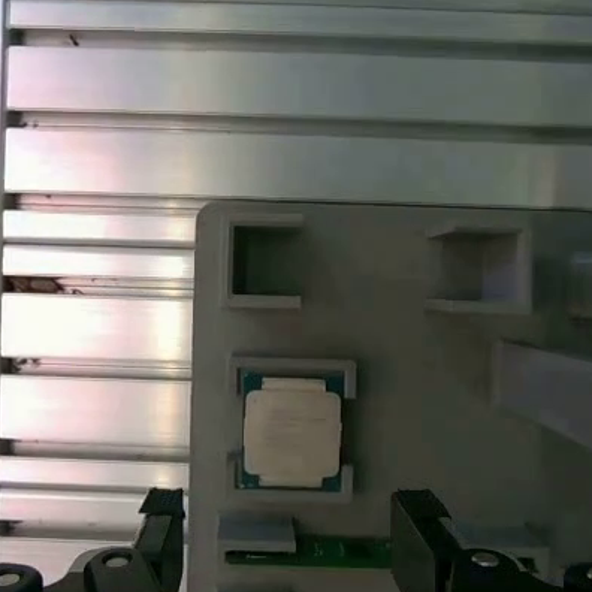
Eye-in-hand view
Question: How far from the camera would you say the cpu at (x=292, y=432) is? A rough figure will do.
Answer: 26 centimeters or so.

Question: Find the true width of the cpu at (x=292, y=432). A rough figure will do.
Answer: 4 centimeters or so.

